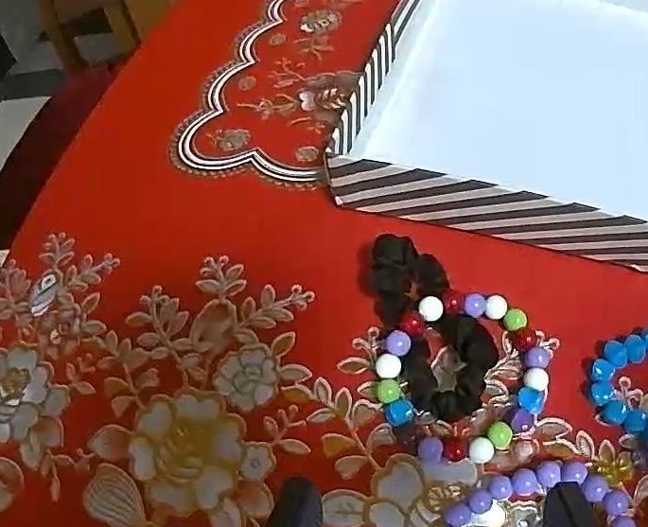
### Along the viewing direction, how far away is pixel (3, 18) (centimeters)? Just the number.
189.3

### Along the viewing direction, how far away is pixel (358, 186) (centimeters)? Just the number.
25.1

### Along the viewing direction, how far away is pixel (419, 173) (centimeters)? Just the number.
22.9

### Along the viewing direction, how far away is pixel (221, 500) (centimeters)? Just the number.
20.7

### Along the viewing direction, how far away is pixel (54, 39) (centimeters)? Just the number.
94.6

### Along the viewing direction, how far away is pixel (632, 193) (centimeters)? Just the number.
25.1

